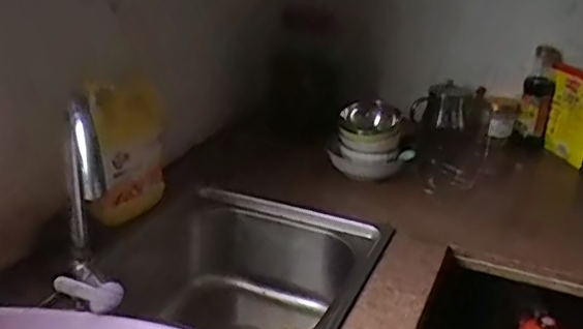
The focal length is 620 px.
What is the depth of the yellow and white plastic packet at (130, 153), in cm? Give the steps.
Edge pixels: (125, 83), (127, 221)
True span ≈ 21.8 cm
Span in the image = √((127 − 125)² + (221 − 83)²) = 138 px
Distance from the camera = focal length × true span ÷ span in the image = 620 × 21.8 ÷ 138 = 97.9 cm
